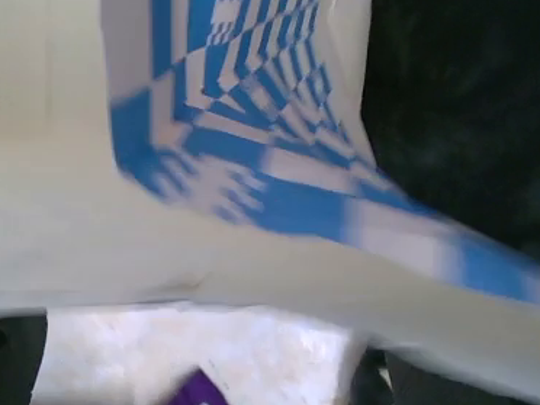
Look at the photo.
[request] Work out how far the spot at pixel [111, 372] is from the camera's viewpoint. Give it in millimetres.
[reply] ~367 mm
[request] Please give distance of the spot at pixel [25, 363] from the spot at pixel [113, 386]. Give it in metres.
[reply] ~0.257 m
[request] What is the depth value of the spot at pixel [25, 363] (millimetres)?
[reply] ~129 mm
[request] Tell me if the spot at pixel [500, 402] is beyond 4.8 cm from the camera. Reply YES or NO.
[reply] YES
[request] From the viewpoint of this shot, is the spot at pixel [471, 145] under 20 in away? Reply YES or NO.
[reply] YES
